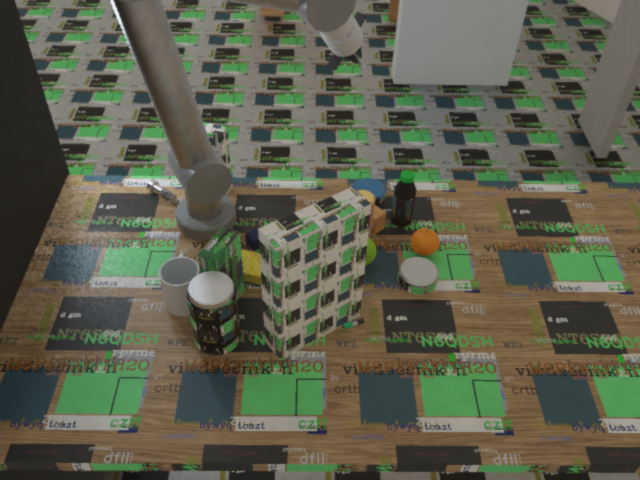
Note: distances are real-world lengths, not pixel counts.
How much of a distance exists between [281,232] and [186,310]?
358mm

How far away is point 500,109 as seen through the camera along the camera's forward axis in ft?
11.251

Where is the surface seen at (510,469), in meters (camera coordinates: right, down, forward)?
(0.328, 0.395, 1.118)

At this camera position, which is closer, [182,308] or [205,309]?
[205,309]

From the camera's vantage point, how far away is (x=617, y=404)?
1194 millimetres

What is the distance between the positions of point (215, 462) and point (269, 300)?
28.8cm

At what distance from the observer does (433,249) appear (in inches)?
56.09

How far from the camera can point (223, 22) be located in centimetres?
406.5

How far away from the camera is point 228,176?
139.5 cm

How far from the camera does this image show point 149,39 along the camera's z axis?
113.0 centimetres

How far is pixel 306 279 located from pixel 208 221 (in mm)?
419

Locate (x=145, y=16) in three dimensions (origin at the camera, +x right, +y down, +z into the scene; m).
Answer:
(-0.296, -0.379, 1.100)

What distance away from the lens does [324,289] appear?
3.904 ft

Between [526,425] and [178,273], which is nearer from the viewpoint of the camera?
[526,425]

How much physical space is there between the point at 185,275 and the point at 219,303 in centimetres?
22.0

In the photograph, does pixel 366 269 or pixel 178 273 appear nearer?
pixel 178 273

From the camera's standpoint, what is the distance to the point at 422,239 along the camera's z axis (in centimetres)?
141.8
